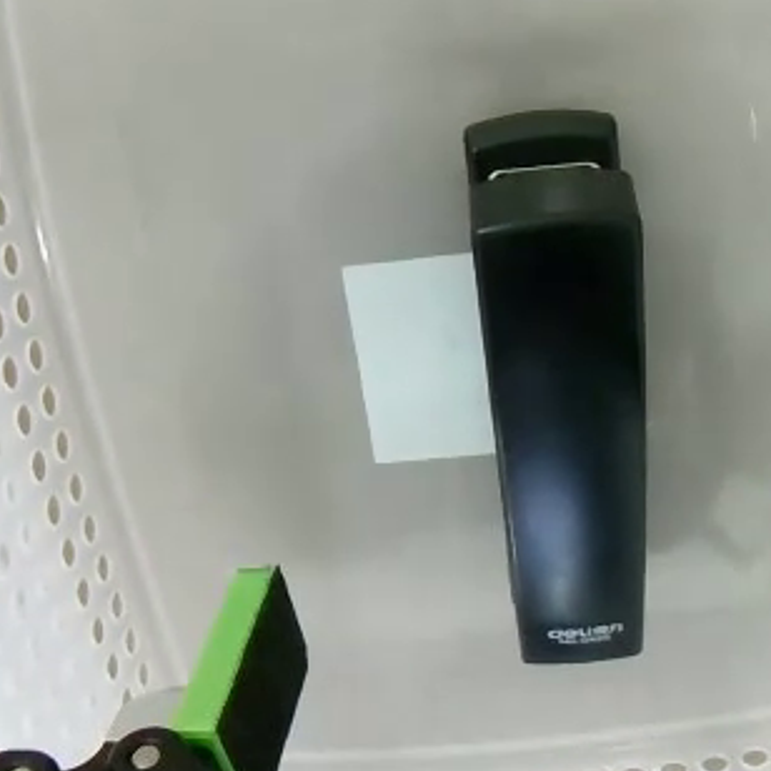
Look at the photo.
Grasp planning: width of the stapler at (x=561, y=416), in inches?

1.1 inches

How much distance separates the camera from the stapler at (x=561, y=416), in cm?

16.2 centimetres

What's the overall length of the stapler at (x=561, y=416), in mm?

119 millimetres

